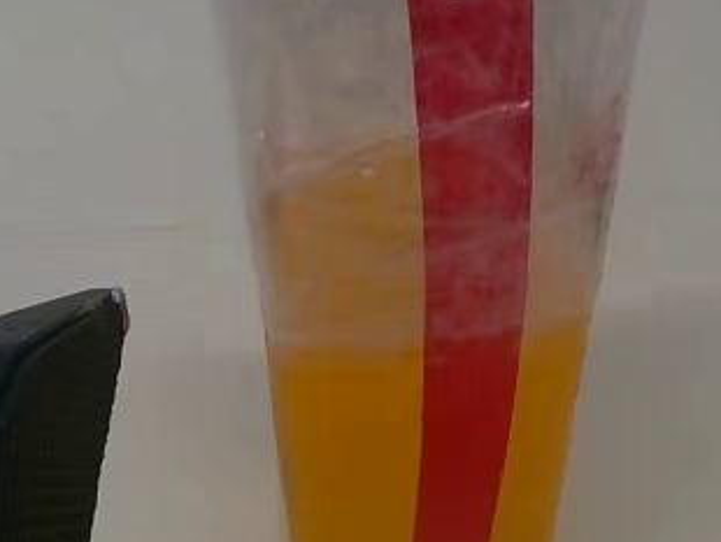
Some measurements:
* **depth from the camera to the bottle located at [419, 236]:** 4 inches
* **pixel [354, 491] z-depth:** 5 inches
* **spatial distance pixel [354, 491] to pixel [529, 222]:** 2 inches
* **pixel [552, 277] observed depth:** 4 inches
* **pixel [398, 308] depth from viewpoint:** 4 inches
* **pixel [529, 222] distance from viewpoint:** 4 inches
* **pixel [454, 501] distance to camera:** 5 inches
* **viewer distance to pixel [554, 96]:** 4 inches
